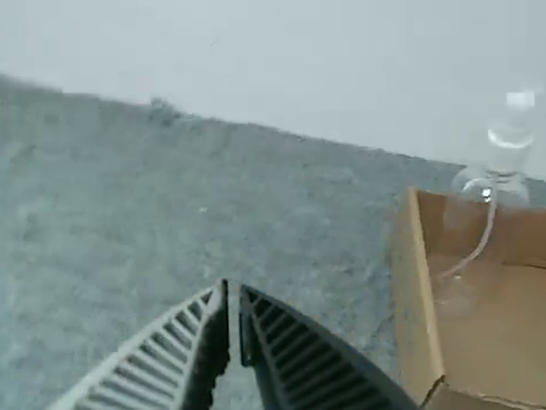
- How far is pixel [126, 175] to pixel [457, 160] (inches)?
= 13.7
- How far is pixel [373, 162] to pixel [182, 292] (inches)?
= 9.8
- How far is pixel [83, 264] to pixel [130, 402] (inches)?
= 13.4
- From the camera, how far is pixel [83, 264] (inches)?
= 16.0
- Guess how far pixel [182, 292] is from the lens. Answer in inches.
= 15.3
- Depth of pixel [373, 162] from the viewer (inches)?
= 21.0
